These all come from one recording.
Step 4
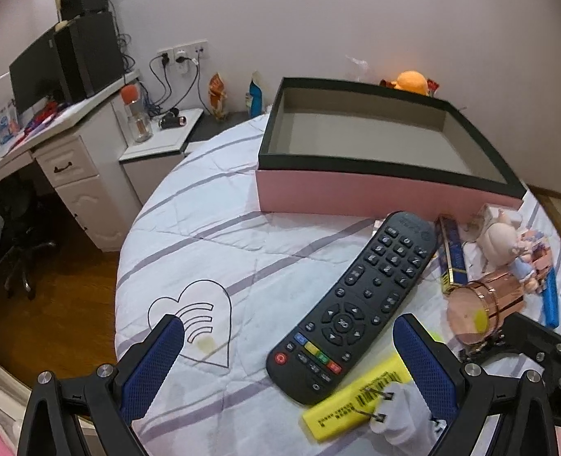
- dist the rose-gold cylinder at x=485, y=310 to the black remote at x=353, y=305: 91 millimetres.
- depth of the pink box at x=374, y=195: 204 millimetres.
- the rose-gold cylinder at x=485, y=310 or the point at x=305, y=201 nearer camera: The rose-gold cylinder at x=485, y=310.
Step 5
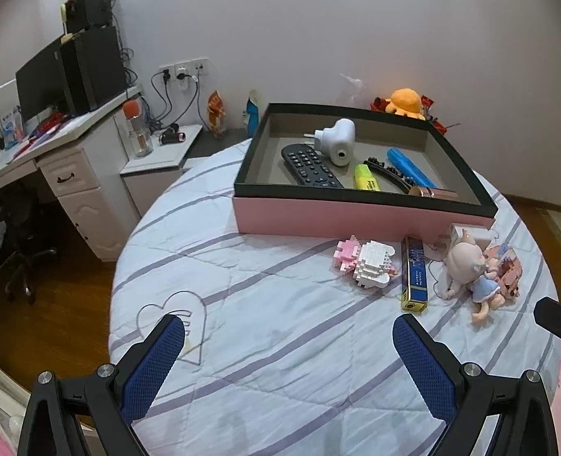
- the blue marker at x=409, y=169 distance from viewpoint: 313 millimetres.
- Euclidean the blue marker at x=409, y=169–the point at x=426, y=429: 311 millimetres.
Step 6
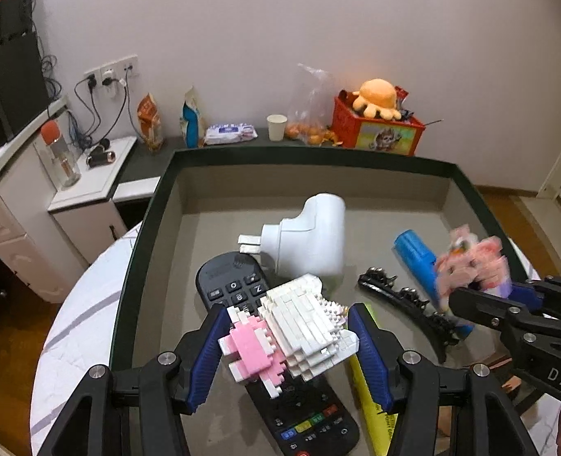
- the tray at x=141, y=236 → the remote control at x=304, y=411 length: 139 millimetres.
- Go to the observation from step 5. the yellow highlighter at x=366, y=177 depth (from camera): 289 millimetres.
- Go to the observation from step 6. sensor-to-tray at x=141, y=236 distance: 137 millimetres.
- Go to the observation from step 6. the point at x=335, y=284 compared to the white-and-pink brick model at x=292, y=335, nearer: The white-and-pink brick model at x=292, y=335.
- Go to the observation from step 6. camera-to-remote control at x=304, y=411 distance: 111 millimetres.
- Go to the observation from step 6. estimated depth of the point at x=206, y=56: 737 millimetres.
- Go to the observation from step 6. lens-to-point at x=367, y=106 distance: 808 millimetres.
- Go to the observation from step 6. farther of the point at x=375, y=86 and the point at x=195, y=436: The point at x=375, y=86.
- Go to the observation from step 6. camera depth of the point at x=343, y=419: 108 millimetres.
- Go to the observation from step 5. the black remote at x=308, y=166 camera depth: 306 millimetres.
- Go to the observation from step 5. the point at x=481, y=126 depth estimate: 1068 millimetres.
